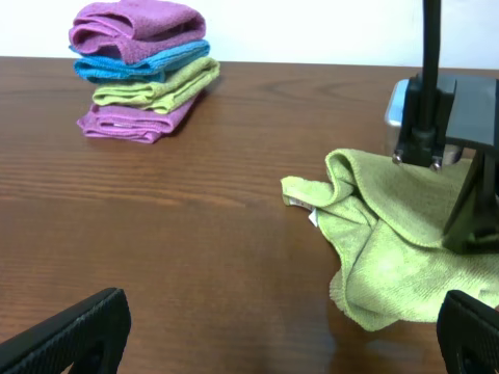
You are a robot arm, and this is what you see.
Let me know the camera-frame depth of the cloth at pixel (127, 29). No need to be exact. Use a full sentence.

Along the camera's viewing axis, the cloth at pixel (127, 29) is 36 centimeters out.

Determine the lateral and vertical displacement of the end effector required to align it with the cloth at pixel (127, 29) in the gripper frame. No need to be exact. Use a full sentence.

Relative to where the gripper currently aims, the cloth at pixel (127, 29) lies 17 centimeters left and 7 centimeters up.

